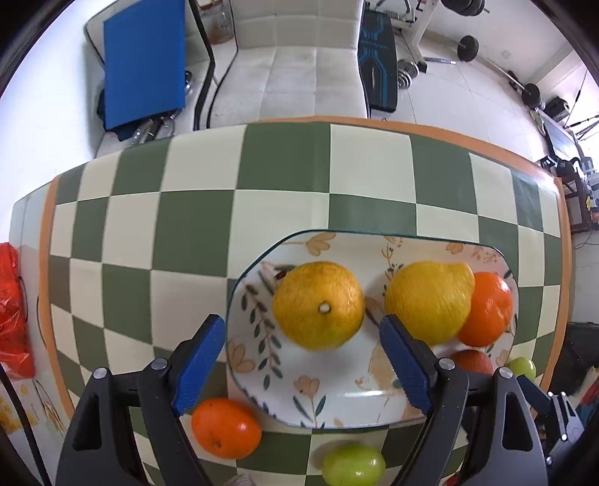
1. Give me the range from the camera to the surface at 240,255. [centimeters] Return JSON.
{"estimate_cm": 18.0}
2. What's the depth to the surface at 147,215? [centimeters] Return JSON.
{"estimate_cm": 18.3}
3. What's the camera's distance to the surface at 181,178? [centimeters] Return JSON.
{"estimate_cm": 18.4}
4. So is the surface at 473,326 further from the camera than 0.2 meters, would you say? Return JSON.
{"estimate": false}
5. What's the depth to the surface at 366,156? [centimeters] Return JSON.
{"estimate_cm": 18.4}
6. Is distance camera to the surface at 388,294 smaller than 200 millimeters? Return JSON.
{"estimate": true}
